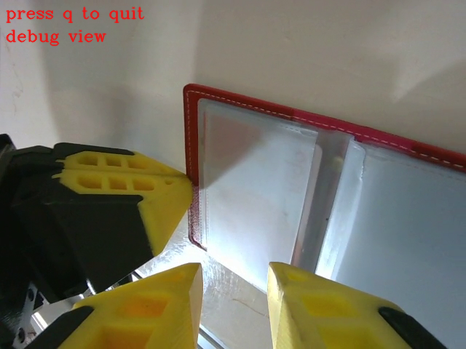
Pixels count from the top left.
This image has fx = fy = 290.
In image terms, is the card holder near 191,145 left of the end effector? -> yes
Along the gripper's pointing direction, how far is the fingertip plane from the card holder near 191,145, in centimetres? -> 7.3 centimeters
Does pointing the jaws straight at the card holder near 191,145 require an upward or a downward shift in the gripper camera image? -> up
